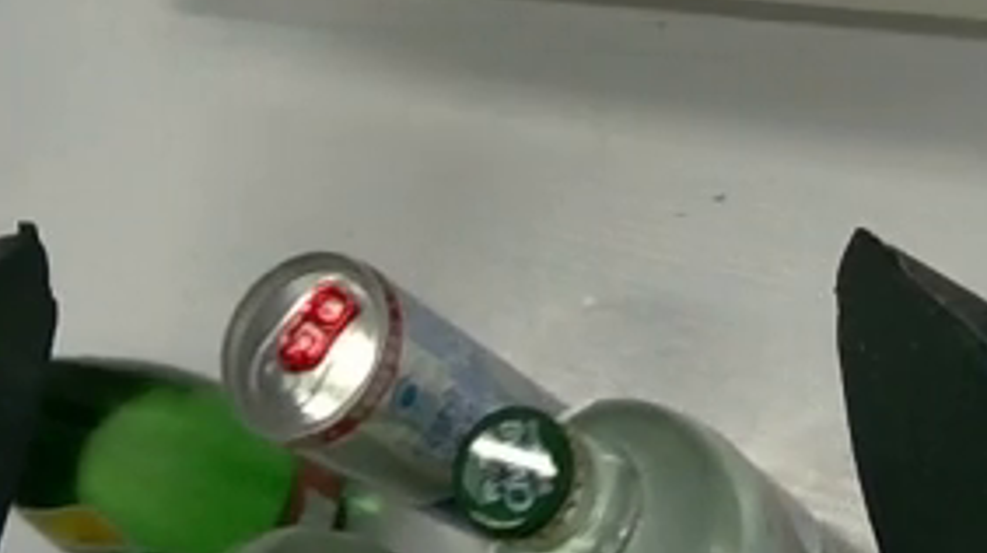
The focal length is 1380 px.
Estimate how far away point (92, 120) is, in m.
0.637
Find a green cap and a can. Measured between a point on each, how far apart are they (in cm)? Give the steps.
Green cap: pixel (516, 456), depth ≈ 27.7 cm
Can: pixel (344, 369), depth ≈ 35.0 cm
Difference in the image plane ≈ 4.2 cm
Depth difference = 35.0 - 27.7 = 7.3 cm
Straight-line distance = √(difference in the image plane² + depth difference²) = √(4.2² + 7.3²) = 8.4 cm
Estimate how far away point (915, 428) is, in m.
0.121
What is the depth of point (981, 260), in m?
0.423
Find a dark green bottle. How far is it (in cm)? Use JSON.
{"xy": [145, 463], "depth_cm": 39.4}
